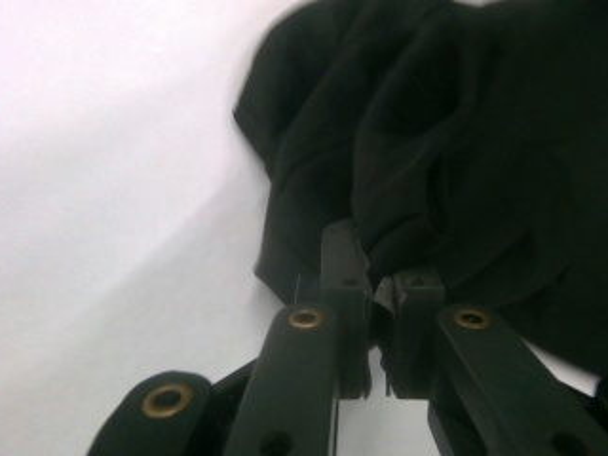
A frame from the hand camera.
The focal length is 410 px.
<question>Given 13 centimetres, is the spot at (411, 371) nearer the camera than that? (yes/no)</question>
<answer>Yes</answer>
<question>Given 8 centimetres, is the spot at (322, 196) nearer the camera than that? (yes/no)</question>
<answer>No</answer>
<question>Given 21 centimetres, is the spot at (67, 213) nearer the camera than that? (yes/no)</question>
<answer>Yes</answer>
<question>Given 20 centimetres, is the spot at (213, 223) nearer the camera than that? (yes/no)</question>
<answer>Yes</answer>
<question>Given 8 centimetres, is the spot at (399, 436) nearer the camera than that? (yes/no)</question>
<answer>No</answer>
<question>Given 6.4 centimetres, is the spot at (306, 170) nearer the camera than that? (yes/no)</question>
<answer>No</answer>
